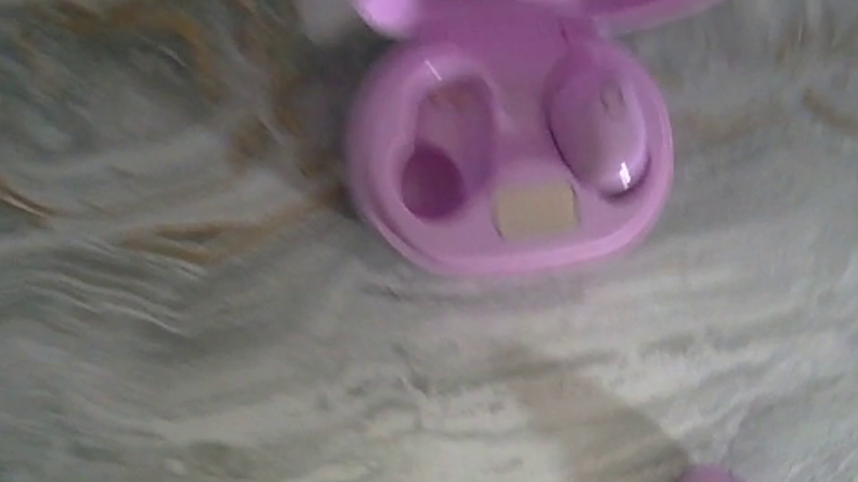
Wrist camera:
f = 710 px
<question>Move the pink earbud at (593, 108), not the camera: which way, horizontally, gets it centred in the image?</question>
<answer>Left.</answer>
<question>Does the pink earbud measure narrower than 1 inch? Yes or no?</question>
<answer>Yes.</answer>
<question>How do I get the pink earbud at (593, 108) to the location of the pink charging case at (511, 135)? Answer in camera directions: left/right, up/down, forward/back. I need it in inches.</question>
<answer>Left 0.6 inches, down 0.2 inches, back 0.1 inches.</answer>
